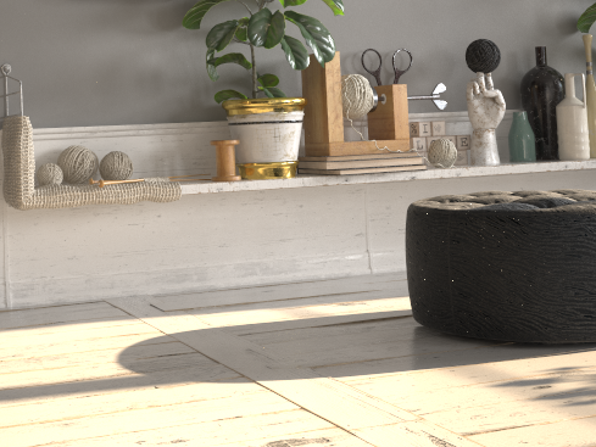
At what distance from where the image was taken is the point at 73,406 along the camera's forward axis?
2322mm

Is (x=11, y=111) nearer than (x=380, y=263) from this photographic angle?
Yes

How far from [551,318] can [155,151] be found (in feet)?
5.32

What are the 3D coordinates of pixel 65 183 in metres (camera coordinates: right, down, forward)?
(-0.80, -0.13, 3.69)

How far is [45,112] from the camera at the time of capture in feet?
12.0

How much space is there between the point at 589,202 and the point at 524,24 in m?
1.82

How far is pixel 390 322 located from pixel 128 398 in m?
1.05

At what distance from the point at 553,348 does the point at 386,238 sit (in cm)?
151

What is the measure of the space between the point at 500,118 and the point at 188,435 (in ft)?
7.93

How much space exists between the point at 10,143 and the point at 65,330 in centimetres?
67

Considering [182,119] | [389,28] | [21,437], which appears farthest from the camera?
[389,28]

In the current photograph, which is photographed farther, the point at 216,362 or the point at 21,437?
the point at 216,362

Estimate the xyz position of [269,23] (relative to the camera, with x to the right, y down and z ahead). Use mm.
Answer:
(-90, -660, 3542)

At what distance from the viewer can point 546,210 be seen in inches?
108

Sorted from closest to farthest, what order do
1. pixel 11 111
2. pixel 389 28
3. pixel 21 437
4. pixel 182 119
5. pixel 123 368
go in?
pixel 21 437 → pixel 123 368 → pixel 11 111 → pixel 182 119 → pixel 389 28

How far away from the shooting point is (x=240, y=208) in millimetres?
3973

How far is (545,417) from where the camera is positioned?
2167mm

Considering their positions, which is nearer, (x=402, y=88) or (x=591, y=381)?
(x=591, y=381)

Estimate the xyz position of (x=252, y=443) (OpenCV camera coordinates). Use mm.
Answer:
(-84, 392, 2027)

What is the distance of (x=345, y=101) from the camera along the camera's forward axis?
384 cm

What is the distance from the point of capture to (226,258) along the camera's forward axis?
396 cm

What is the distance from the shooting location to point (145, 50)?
3782mm

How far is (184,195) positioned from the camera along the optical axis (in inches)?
153
